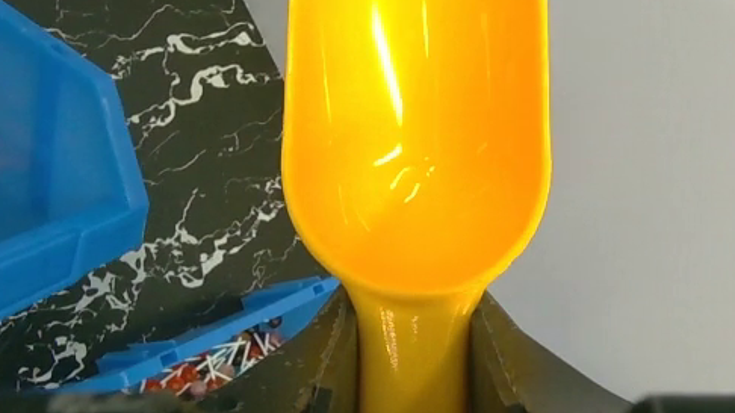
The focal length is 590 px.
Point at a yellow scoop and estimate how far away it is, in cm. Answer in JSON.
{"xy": [416, 120], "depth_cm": 12.5}
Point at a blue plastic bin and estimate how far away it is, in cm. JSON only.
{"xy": [37, 138], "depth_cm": 33.5}
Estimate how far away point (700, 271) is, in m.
0.48
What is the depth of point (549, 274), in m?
0.57
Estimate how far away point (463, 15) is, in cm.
12.5
